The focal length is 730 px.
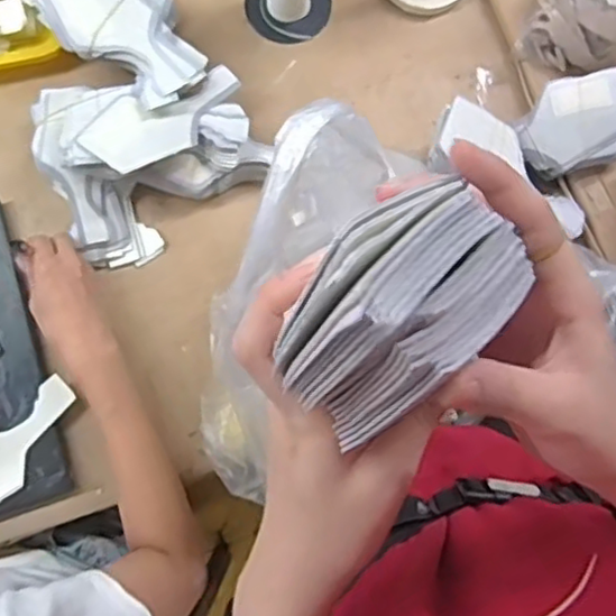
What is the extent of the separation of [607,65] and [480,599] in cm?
58.6

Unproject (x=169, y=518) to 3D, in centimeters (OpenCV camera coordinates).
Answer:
(-12.1, 18.2, 69.0)

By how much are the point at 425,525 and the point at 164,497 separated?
317 mm

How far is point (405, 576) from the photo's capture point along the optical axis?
0.392 m

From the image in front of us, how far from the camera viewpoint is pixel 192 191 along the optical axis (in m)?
0.742

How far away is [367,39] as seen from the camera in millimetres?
794

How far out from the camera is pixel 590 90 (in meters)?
0.689

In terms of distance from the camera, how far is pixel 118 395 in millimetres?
695

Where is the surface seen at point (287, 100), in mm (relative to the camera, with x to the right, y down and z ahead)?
(-21, -228, 773)

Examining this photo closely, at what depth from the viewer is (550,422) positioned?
26.2 centimetres

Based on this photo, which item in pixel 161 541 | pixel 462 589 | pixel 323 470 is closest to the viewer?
pixel 323 470

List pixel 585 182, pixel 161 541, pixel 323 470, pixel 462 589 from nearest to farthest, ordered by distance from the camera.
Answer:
pixel 323 470 < pixel 462 589 < pixel 161 541 < pixel 585 182

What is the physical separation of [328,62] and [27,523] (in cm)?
55.7

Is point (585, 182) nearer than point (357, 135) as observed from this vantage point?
No

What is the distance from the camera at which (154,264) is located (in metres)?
0.773

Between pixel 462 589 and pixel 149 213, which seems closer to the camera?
pixel 462 589

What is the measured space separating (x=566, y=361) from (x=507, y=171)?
0.074 meters

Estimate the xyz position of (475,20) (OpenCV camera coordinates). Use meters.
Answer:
(0.194, -0.333, 0.802)

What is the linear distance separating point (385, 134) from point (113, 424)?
39.9 centimetres

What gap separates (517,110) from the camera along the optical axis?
78.6cm

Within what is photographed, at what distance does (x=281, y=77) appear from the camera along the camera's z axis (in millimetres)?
779

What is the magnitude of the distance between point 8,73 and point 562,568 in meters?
0.725

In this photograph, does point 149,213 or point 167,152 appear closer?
point 167,152
